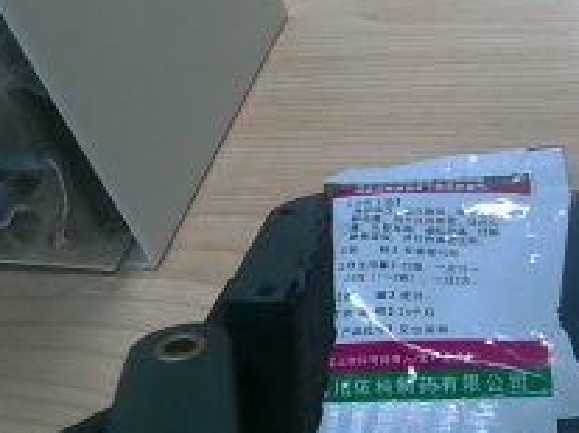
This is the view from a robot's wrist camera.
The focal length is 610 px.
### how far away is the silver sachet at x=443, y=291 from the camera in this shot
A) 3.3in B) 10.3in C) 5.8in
C

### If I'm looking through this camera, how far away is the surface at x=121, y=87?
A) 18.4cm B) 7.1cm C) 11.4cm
A

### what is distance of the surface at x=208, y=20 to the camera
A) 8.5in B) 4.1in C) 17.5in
A

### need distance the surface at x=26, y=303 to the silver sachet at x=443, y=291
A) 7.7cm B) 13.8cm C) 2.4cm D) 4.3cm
B

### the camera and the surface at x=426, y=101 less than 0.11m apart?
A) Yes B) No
B

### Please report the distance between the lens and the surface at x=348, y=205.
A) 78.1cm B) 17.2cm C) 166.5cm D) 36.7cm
B

